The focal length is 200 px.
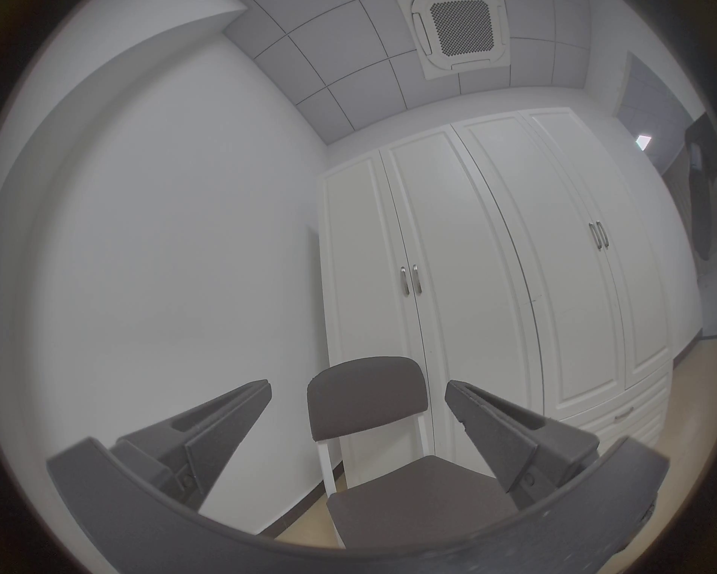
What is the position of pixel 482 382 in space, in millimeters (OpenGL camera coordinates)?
(413, -317, -543)

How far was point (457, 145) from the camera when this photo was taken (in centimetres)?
72.1

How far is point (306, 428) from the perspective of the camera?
0.807m

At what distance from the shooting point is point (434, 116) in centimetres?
142.4

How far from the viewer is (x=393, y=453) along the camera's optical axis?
604 mm

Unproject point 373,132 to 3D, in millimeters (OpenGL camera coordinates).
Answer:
(151, 1594, -1688)

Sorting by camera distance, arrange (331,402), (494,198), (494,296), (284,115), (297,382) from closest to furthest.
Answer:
(331,402) → (494,296) → (494,198) → (297,382) → (284,115)

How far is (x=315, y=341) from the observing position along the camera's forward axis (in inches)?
41.94

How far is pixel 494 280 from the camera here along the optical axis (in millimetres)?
588

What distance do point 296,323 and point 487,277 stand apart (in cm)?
88.0

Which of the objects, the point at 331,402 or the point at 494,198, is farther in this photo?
the point at 494,198

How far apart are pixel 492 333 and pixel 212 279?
1001 mm

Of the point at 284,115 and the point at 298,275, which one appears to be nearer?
the point at 298,275

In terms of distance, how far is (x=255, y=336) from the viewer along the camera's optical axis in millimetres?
729

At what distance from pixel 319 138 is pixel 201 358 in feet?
7.422

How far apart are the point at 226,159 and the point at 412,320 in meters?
1.118

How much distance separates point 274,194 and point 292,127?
898 millimetres

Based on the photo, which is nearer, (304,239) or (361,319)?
(361,319)

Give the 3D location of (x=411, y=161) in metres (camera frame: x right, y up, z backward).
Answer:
(0.249, 0.588, -0.804)

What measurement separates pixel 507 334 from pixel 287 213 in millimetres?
1233

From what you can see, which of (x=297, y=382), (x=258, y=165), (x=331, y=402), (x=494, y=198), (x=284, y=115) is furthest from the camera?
(x=284, y=115)

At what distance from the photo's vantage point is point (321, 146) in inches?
70.98

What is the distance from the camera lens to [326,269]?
885mm
